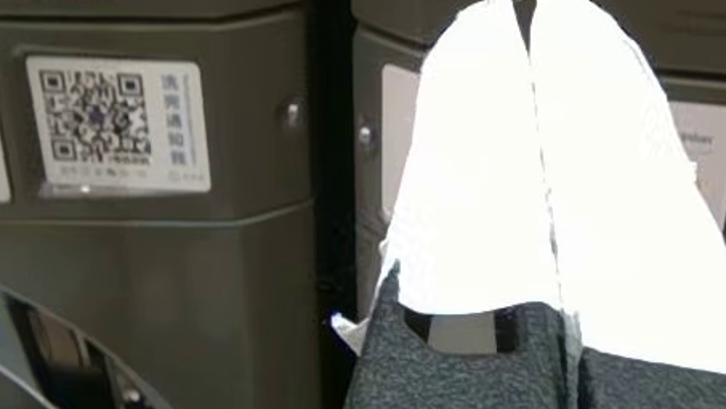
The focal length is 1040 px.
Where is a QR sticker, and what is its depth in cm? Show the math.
Position in the image: (119, 103)
Edges: (37, 127), (204, 122)
Apparent size = √((204 − 37)² + (127 − 122)²) = 167 px
True size ≈ 9.8 cm
Distance = focal length × true size / apparent size = 1040 × 9.8 / 167 = 61.0 cm
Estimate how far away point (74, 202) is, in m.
0.63
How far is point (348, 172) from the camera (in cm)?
66.3
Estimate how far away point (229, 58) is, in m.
0.59
